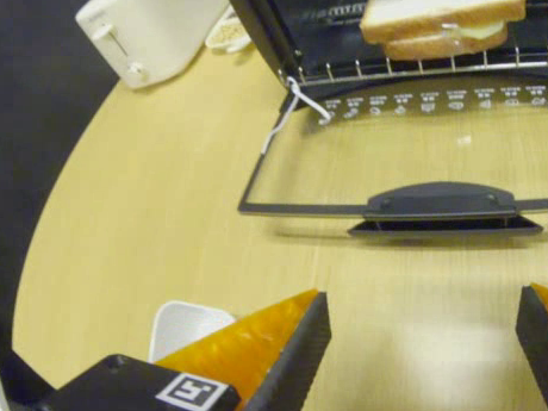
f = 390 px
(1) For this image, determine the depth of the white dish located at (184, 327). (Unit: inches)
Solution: 9.4 inches.
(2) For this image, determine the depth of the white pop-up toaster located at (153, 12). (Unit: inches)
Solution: 15.6 inches.
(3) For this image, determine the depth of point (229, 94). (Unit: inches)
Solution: 15.5 inches.
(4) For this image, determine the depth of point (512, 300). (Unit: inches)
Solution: 6.6 inches.
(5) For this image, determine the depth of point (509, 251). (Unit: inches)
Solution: 7.1 inches.
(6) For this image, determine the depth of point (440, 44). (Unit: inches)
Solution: 7.5 inches.
